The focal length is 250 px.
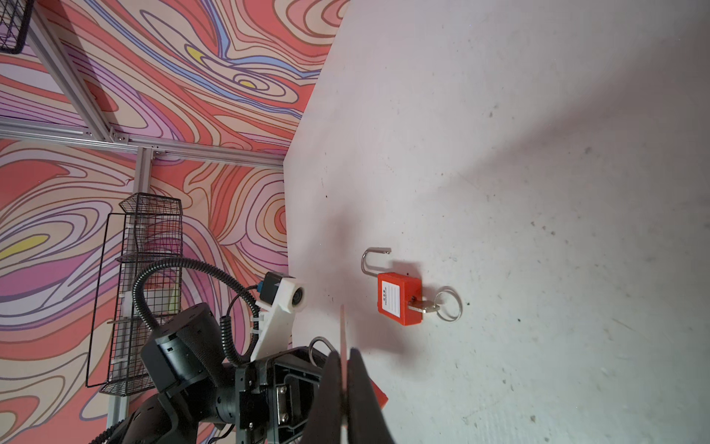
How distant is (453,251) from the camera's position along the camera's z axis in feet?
0.663

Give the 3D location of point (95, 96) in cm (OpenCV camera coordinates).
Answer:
(-54.9, -26.2, 55.3)

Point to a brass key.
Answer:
(342, 326)

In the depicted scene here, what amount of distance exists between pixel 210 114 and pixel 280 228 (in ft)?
1.149

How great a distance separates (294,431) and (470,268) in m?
0.201

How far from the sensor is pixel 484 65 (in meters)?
0.180

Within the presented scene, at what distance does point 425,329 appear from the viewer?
0.746 feet

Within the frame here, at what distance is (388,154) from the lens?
0.284 m

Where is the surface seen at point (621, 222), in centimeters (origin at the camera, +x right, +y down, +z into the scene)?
(13.2, 0.1, 11.6)

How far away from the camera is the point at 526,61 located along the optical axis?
155 millimetres

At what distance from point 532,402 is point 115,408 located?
2.435 feet

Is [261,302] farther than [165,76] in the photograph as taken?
No

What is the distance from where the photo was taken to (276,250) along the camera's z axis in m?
0.773

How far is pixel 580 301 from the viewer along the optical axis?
0.129 metres

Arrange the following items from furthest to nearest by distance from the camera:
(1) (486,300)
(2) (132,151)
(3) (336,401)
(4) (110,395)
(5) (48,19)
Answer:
(2) (132,151) > (4) (110,395) > (5) (48,19) > (1) (486,300) > (3) (336,401)

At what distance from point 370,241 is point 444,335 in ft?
0.449

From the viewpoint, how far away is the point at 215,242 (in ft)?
2.332

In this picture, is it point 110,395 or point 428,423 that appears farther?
point 110,395
